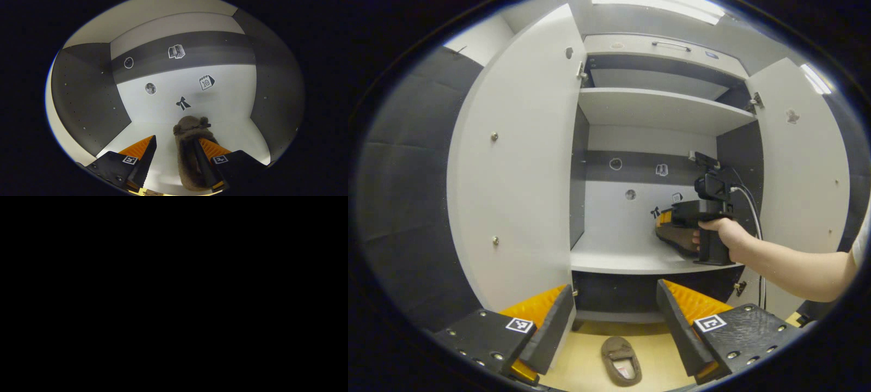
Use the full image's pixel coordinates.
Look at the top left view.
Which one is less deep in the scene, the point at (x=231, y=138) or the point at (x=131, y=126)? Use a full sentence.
Between the point at (x=231, y=138) and the point at (x=131, y=126), the one more in the foreground is the point at (x=231, y=138).
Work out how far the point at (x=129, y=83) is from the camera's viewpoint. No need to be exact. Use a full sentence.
The depth of the point at (x=129, y=83) is 28cm.
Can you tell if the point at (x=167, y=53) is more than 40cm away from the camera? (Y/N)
N
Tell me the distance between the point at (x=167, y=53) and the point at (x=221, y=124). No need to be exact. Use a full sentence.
distance from the point at (x=167, y=53) to the point at (x=221, y=124) is roughly 30cm
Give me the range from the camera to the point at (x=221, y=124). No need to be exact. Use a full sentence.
The point at (x=221, y=124) sits 24cm from the camera.
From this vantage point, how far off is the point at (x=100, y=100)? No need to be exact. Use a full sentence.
The distance between the camera and the point at (x=100, y=100) comes out to 22cm.
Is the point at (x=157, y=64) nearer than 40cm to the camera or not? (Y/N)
Y
